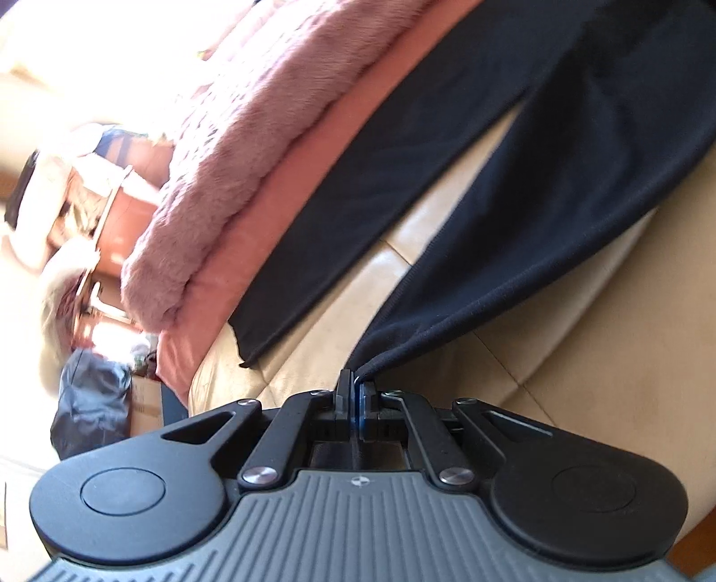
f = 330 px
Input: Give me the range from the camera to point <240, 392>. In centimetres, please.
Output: Maybe 38.9 cm.
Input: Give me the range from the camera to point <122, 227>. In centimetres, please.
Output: Maybe 154.0 cm.
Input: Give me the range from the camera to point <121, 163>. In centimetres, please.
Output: Maybe 162.2 cm.
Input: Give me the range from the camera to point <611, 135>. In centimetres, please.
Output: Maybe 16.4 cm.
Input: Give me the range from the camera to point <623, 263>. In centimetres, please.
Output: Maybe 14.8 cm.
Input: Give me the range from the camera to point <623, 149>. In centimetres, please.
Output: Maybe 15.7 cm.
